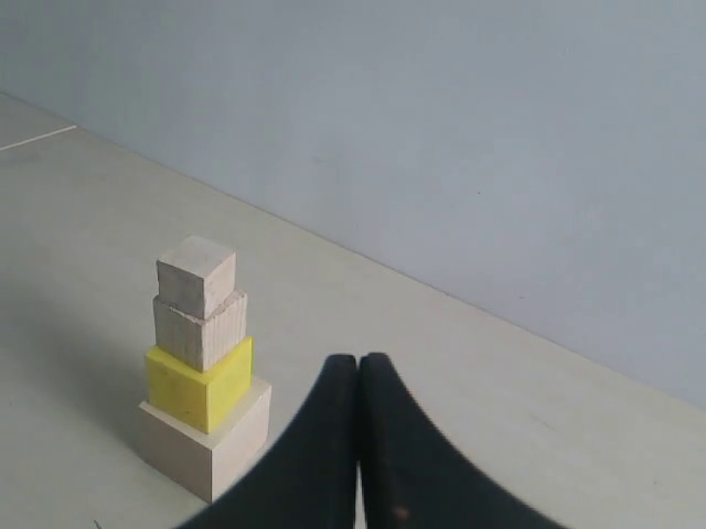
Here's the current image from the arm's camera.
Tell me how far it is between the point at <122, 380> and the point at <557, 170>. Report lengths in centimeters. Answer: Just about 53 centimeters.
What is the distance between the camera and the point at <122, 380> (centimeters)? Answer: Approximately 58 centimeters.
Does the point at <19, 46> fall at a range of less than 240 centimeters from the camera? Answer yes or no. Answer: yes
